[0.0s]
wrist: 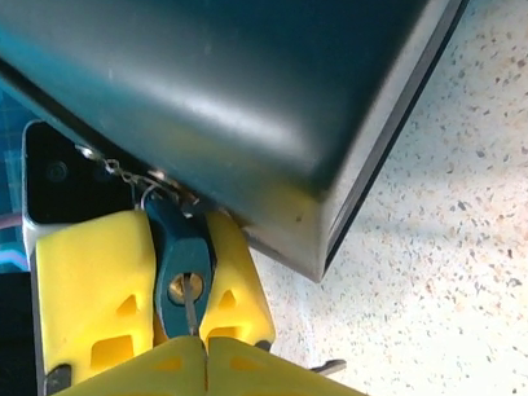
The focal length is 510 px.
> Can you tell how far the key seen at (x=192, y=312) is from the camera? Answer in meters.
Somewhere near 0.116 m.
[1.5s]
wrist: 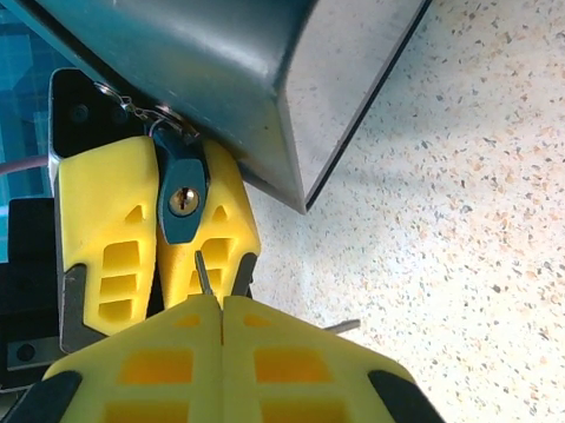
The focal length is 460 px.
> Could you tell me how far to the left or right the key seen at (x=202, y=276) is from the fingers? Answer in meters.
Probably 0.006 m to the left.
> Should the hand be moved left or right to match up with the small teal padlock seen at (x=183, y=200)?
I'd say left.
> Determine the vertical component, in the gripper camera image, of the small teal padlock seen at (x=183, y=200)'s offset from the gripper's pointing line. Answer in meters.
It's 0.005 m up.
